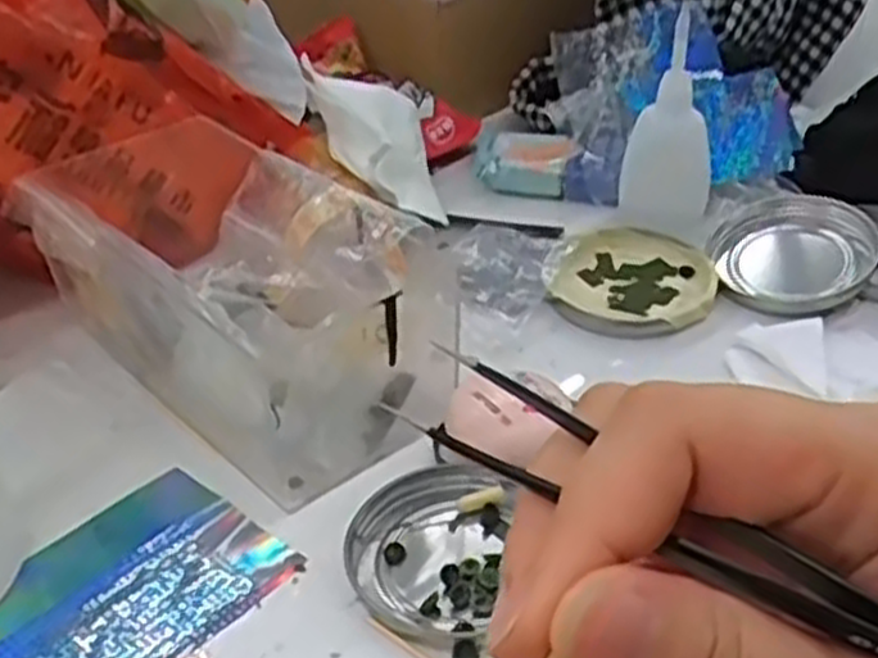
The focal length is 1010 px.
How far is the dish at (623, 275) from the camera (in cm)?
48.0
